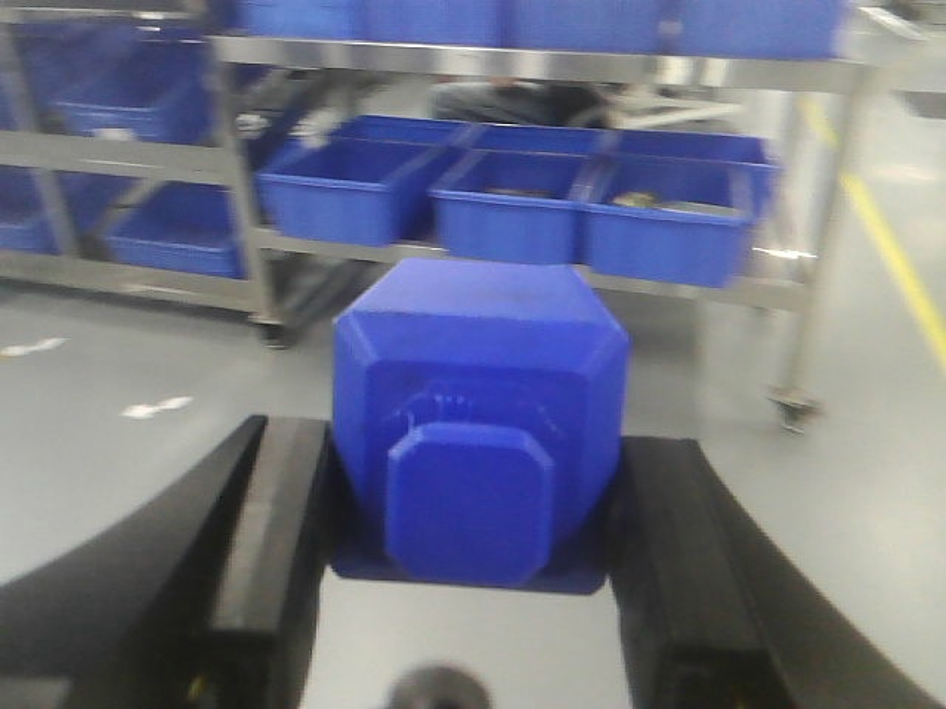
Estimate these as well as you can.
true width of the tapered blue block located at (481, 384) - 4.2 cm.
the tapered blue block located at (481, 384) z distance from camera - 10.0 cm.
